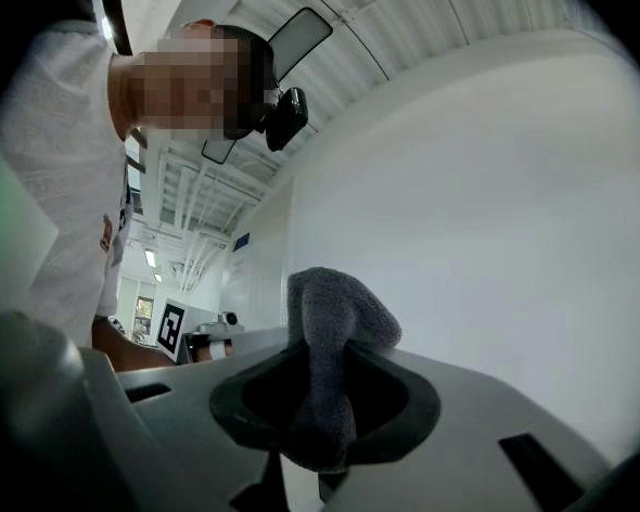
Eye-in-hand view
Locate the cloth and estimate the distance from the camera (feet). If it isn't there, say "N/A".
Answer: (331, 330), 0.3 feet
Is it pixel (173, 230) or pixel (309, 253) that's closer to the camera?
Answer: Looks like pixel (309, 253).
